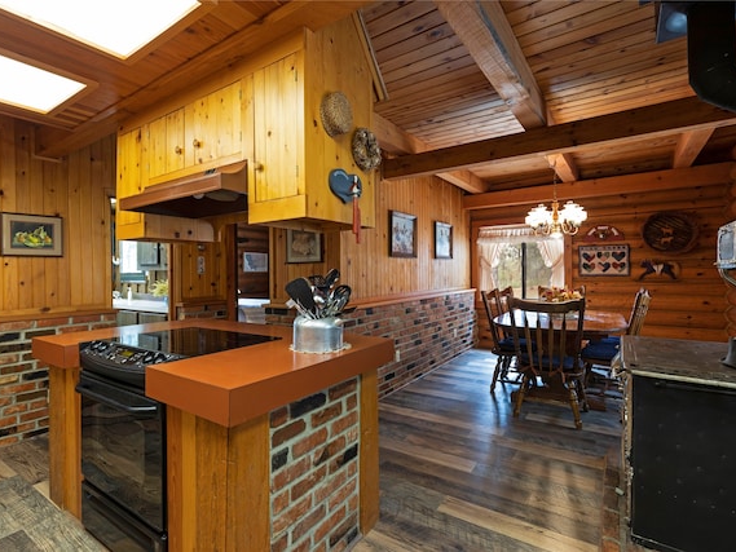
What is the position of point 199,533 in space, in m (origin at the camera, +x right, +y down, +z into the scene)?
(-0.54, 0.83, 1.19)

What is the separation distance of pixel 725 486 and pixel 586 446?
1397mm

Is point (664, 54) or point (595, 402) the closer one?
point (664, 54)

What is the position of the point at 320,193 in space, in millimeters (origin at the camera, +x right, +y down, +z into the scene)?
(-208, -357, 1604)

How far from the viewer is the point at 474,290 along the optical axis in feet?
19.7

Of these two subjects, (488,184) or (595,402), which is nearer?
(595,402)

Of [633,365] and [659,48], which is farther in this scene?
[659,48]

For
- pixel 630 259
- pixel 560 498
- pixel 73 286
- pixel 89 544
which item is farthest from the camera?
pixel 630 259

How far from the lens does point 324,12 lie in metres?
1.44

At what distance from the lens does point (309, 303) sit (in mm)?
1476

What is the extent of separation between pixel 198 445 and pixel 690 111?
3394 millimetres

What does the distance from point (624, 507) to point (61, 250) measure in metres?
3.98

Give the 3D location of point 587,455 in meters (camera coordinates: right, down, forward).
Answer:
(1.44, 1.18, 2.52)

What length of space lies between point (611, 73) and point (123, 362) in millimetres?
3319

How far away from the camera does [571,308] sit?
273 centimetres

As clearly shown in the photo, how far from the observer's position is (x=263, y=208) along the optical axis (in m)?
1.66

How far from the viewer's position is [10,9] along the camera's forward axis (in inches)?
51.7

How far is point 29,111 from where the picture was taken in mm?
2107

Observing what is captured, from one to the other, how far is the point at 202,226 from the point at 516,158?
2522mm

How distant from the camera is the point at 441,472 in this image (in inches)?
90.3

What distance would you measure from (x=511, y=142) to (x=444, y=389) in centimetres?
243

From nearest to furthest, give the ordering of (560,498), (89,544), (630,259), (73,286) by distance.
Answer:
(89,544), (560,498), (73,286), (630,259)

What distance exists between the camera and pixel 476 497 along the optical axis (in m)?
2.05
